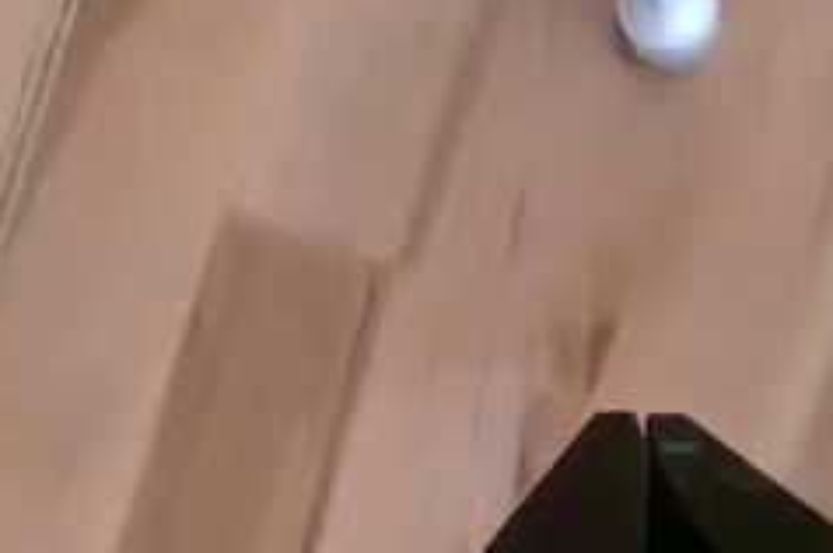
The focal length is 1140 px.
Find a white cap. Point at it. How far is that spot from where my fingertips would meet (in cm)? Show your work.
Where the fingertips would meet: pixel (655, 454), depth ~ 10.9 cm
White cap: pixel (666, 8), depth ~ 20.1 cm
Ahead = object depth - fingertip depth = 20.1 - 10.9 = 9.2 cm
Right of the fingertips ~ 1.1 cm
Down from the fingertips ~ -6.3 cm
Distance = sqrt(ahead**2 + right**2 + down**2) = sqrt(9.2**2 + 1.1**2 + (-6.3)**2) = 11.2 cm
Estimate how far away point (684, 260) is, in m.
0.239
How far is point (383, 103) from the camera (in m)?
0.241
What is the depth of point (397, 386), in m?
0.243
